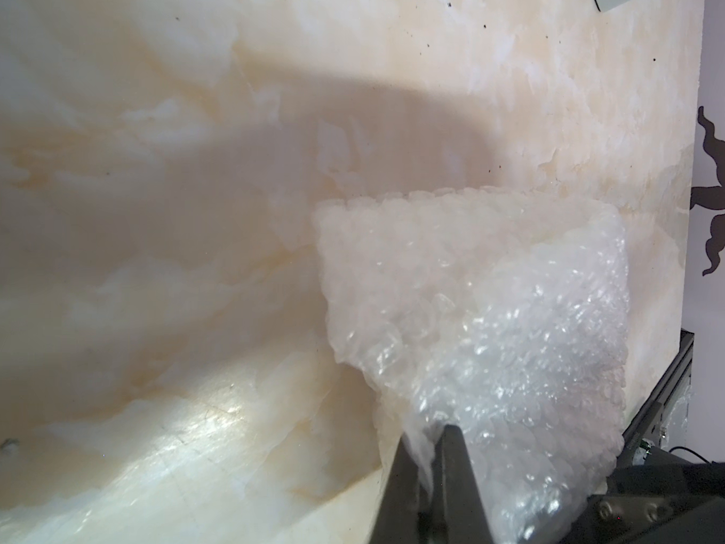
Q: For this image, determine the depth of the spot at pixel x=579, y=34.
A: 21.9 centimeters.
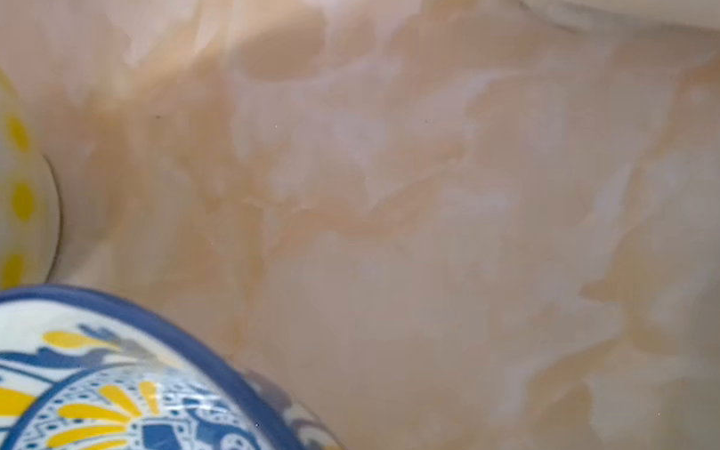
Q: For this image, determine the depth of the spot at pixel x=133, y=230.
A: 16.1 centimeters.
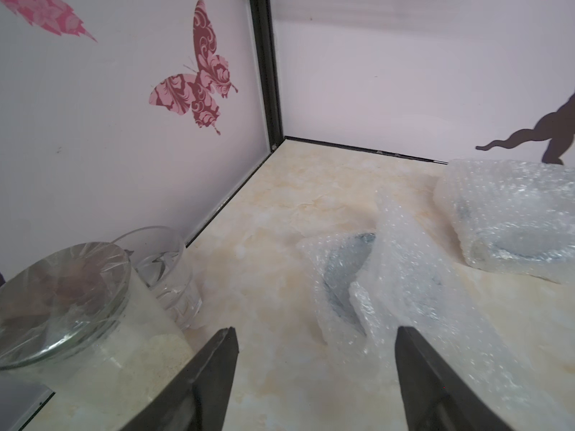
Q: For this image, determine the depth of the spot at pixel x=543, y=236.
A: 22.9 centimeters.
